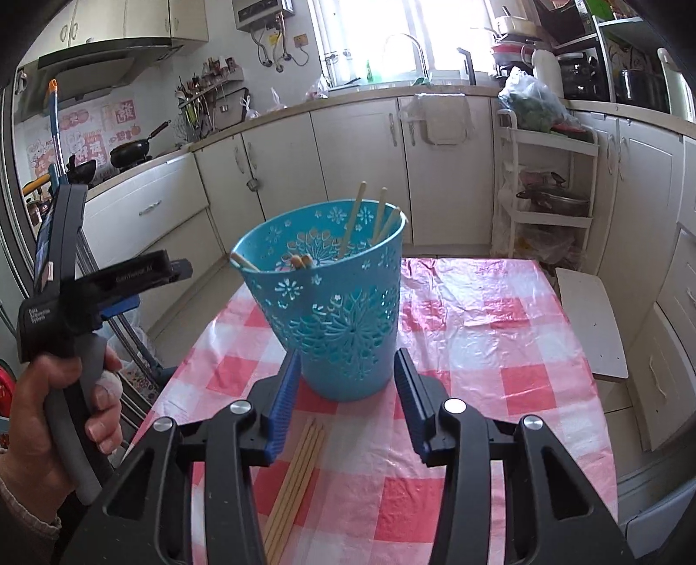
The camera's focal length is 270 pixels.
Q: Which is the closer of the two, the spot at (507, 136) or the spot at (415, 433)? Answer in a sentence.
A: Of the spot at (507, 136) and the spot at (415, 433), the shallower in depth is the spot at (415, 433).
Q: Estimate how far from the lens the spot at (503, 373) is. Use centimetres. No need to be exact. Answer in a sentence.
A: The spot at (503, 373) sits 24 centimetres from the camera.
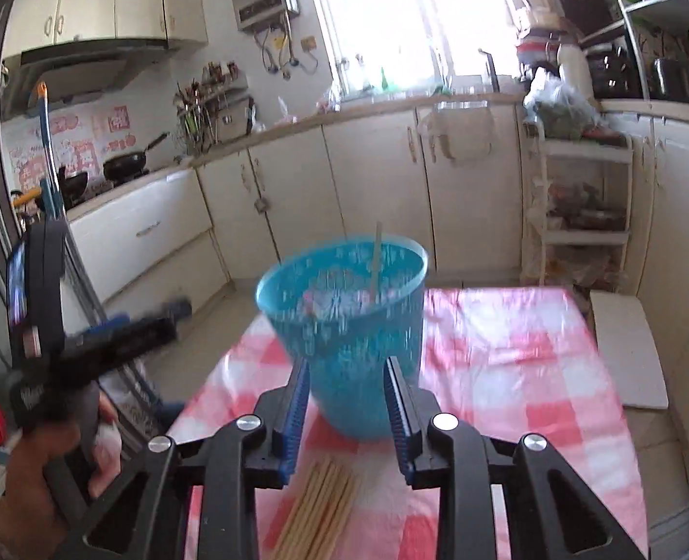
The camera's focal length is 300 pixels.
Q: Estimate how far from the lens the spot at (318, 120) is. Use centimetres. No need to be exact. Answer in a sentence.
A: The spot at (318, 120) sits 110 centimetres from the camera.
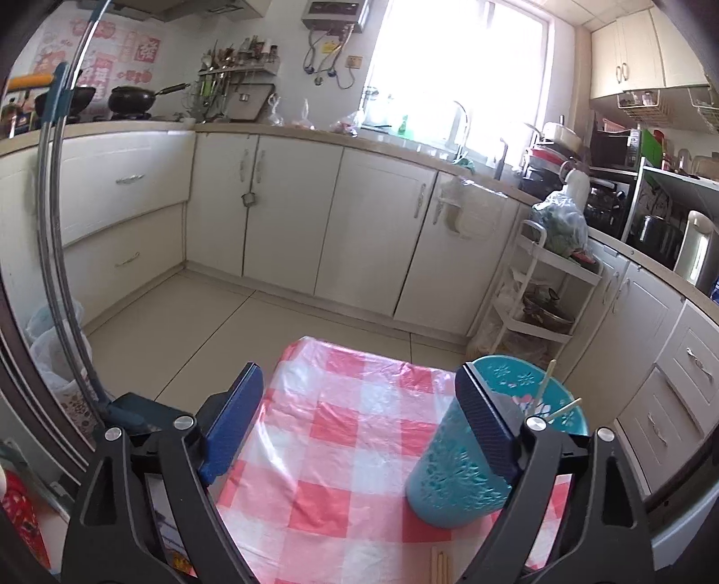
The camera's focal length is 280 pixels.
Q: Estimate how far from the lens the spot at (170, 95) is. Use centimetres. No need to be exact. Answer in a sentence.
A: The spot at (170, 95) sits 118 centimetres from the camera.
